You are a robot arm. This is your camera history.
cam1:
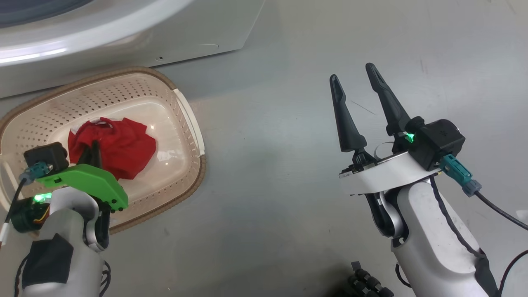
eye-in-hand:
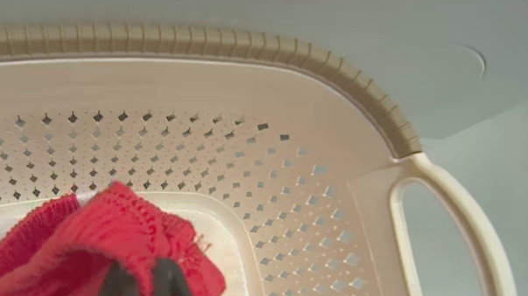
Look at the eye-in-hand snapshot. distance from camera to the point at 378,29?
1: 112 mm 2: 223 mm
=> 2
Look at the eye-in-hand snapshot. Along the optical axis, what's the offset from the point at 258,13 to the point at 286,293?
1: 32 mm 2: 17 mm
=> 1
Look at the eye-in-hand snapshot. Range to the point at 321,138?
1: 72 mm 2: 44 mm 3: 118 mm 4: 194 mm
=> 4
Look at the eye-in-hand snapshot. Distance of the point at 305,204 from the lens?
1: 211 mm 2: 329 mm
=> 1
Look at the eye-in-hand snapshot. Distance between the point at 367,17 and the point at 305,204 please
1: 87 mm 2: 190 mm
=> 1
